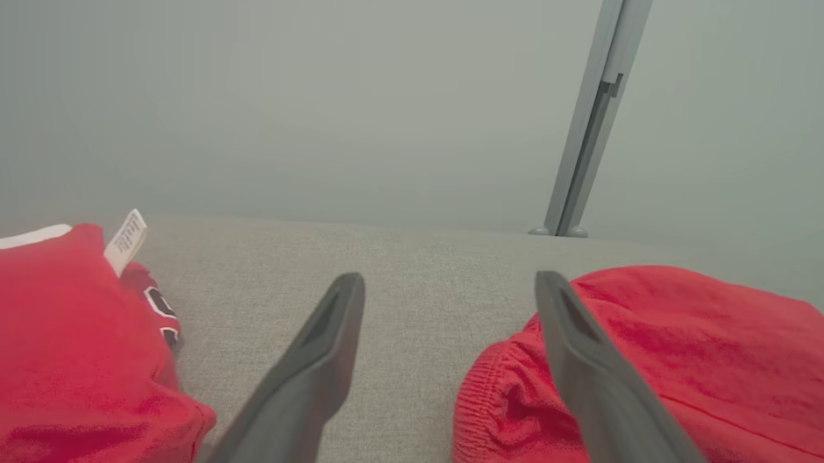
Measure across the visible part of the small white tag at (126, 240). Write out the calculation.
Physical span ≈ 2.9 cm
Endpoints: (111, 264), (142, 218)
Span in the image = sqrt((142 - 111)^2 + (264 - 218)^2) = 55 px
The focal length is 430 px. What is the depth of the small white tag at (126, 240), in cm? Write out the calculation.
Depth = focal length * physical span / span in the image = 430 * 2.9 / 55 = 22.7 cm
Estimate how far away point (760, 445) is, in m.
0.19
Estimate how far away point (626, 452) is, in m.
0.06
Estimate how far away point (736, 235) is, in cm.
80.7
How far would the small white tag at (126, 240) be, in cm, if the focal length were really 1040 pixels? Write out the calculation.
Depth = focal length * physical span / span in the image = 1040 * 2.9 / 55 = 54.8 cm
